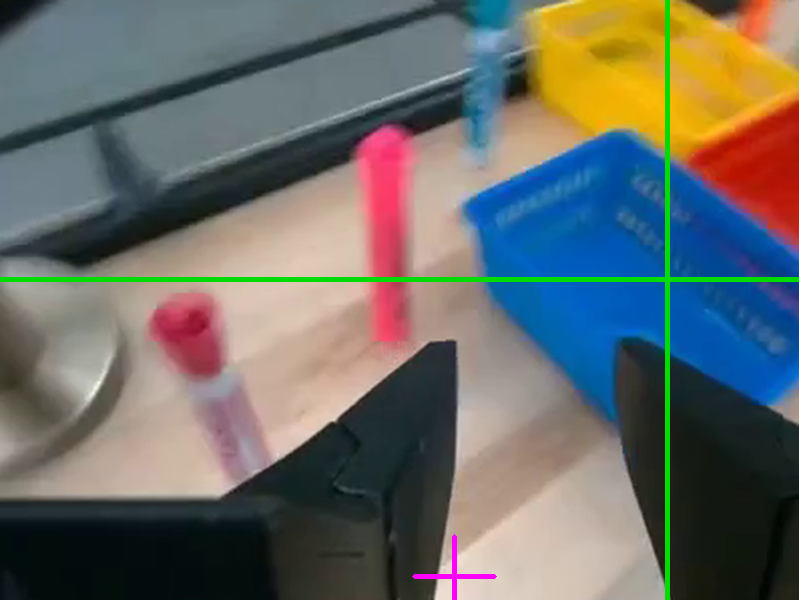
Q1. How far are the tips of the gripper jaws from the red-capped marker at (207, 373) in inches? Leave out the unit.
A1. 4.8

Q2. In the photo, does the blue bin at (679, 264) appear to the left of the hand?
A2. no

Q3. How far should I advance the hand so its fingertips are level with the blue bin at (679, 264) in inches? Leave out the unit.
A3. 9.0

